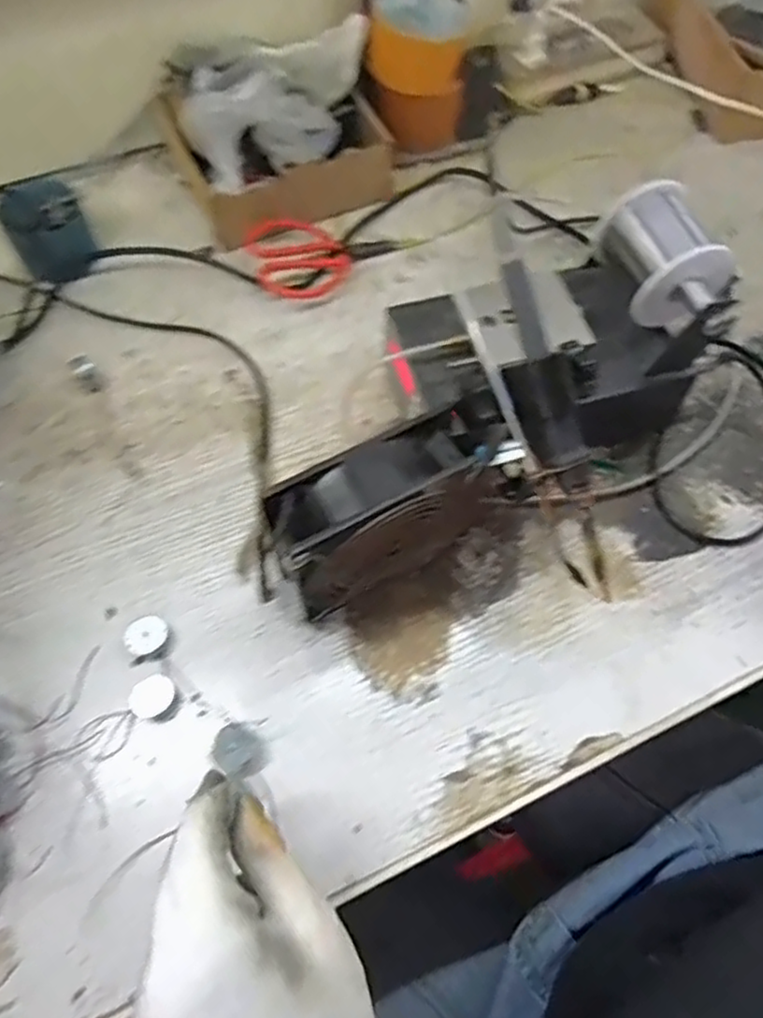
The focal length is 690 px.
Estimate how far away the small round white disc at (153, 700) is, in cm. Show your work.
Edge pixels: (128, 697), (178, 697)
Real span ≈ 3.0 cm
Span in pixels = 178 - 128 = 50 px
Distance from the camera = focal length × real span / span in pixels = 690 × 3.0 / 50 = 41.4 cm
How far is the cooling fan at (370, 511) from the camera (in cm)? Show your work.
Edge pixels: (276, 555), (505, 434)
Real span ≈ 15.5 cm
Span in pixels = √((505 - 276)² + (555 - 434)²) = 259 px
Distance from the camera = focal length × real span / span in pixels = 690 × 15.5 / 259 = 41.3 cm
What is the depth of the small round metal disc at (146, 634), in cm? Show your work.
Edge pixels: (122, 637), (169, 637)
Real span ≈ 3.0 cm
Span in pixels = 169 - 122 = 47 px
Distance from the camera = focal length × real span / span in pixels = 690 × 3.0 / 47 = 44.0 cm
